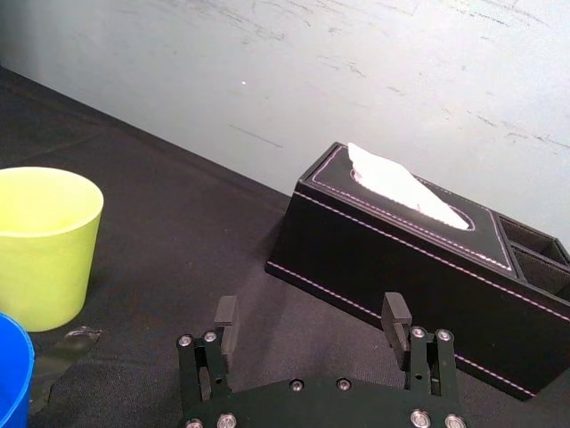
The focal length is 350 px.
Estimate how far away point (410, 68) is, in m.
0.560
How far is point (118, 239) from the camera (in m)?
0.292
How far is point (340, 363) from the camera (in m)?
0.259
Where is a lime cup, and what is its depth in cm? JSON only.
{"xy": [44, 245], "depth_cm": 16.8}
